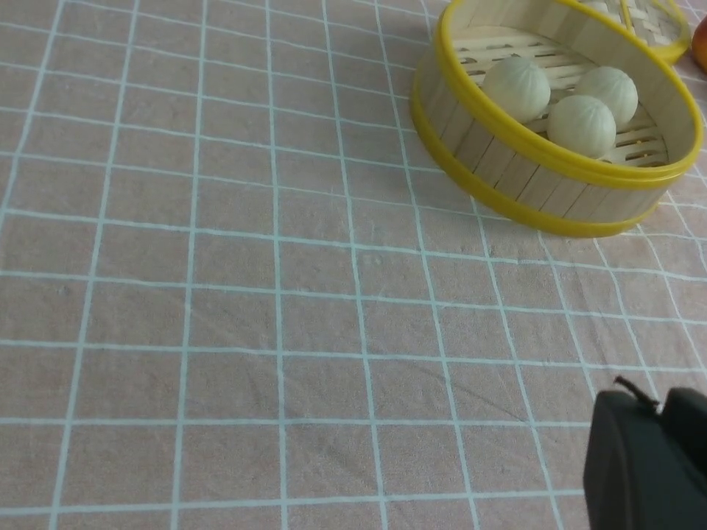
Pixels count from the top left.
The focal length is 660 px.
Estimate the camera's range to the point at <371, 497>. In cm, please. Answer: Approx. 33.4 centimetres
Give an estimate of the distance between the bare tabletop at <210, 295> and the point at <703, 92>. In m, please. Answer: Approx. 0.601 metres
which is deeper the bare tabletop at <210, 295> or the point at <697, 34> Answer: The point at <697, 34>
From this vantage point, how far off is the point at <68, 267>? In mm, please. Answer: Approx. 364 millimetres
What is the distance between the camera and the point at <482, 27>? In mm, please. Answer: Approx. 579 millimetres
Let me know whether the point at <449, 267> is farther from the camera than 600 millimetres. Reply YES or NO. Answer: NO
